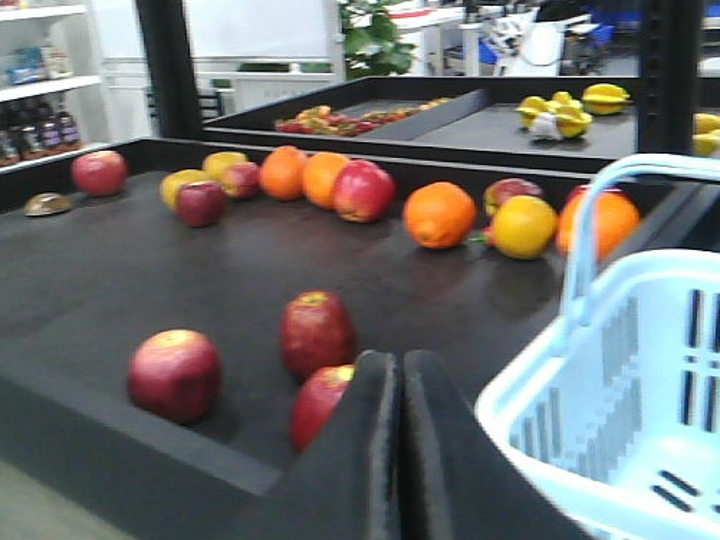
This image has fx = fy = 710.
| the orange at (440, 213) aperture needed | 94 mm |
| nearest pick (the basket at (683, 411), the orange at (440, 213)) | the basket |
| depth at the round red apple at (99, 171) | 1348 mm |
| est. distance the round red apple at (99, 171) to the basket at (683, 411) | 1148 mm |
